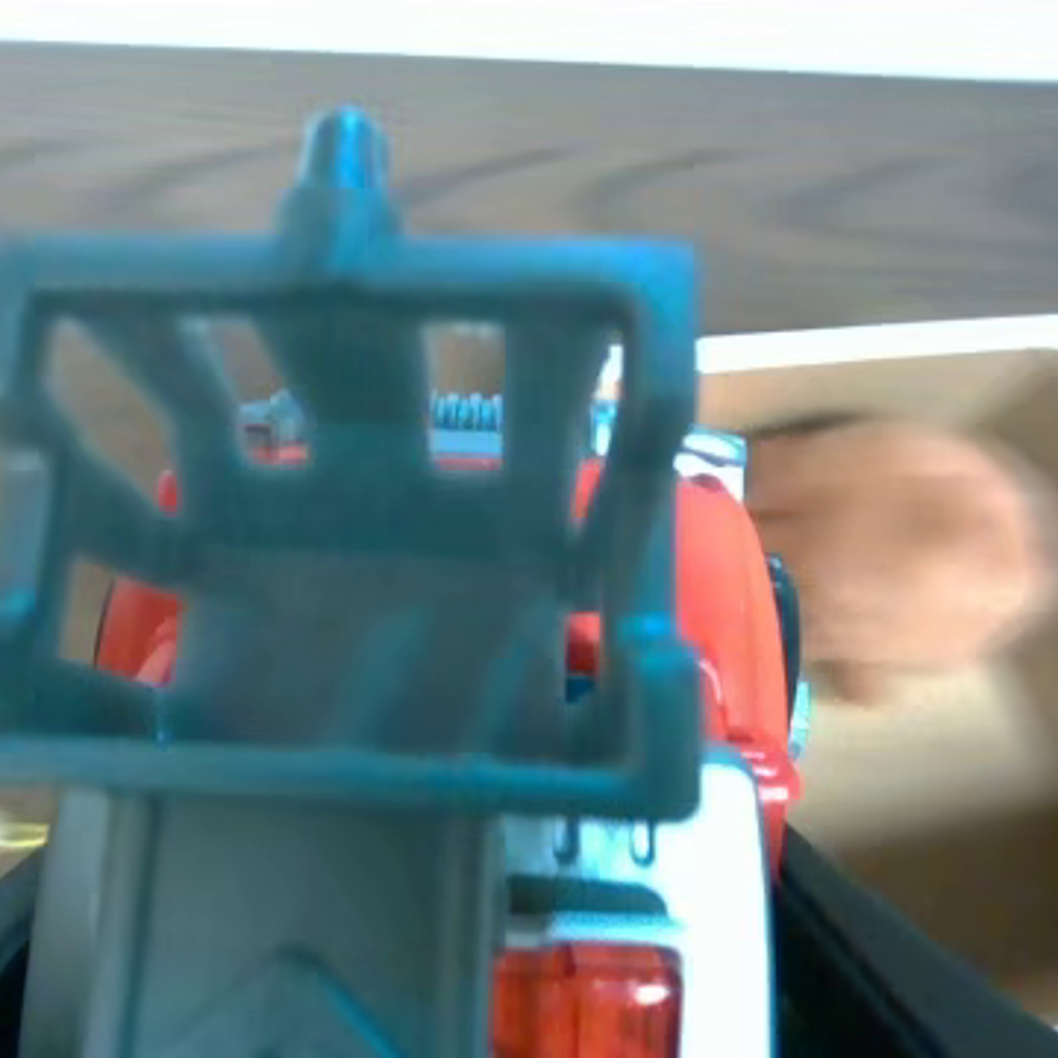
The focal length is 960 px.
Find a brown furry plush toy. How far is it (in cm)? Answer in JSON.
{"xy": [912, 518], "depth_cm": 28.2}
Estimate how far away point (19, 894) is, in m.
0.076
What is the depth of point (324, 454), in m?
0.075
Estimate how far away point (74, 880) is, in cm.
6.8
